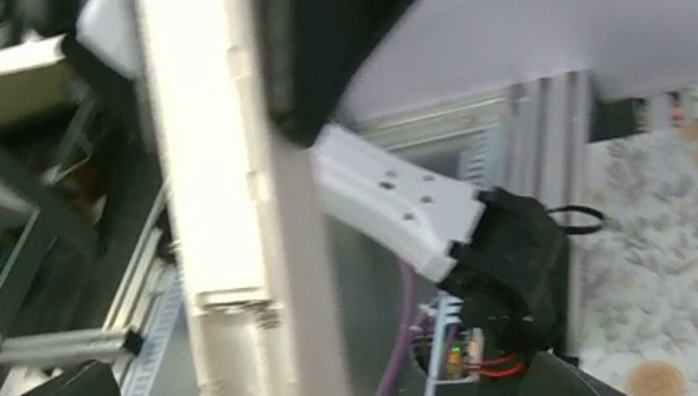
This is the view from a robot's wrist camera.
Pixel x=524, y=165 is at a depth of 735 millimeters.
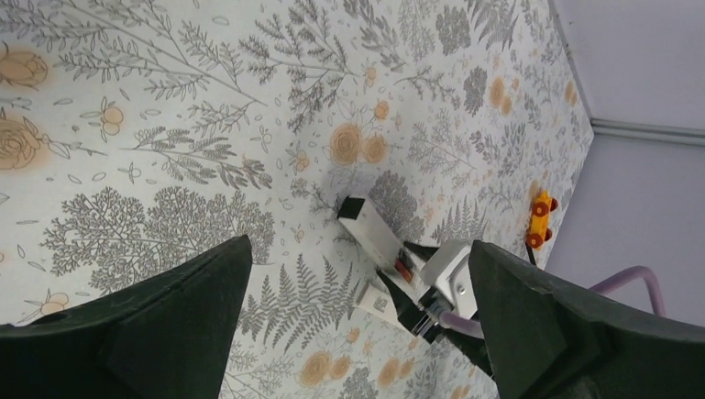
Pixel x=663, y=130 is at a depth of 836 millimeters.
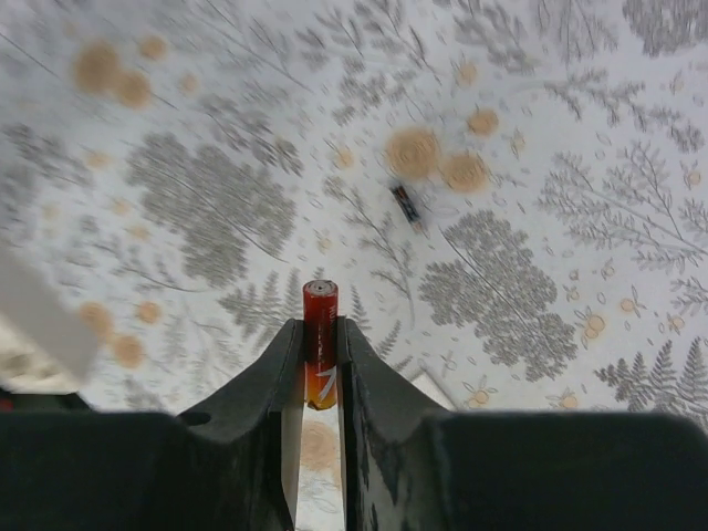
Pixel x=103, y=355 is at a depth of 397 millimeters.
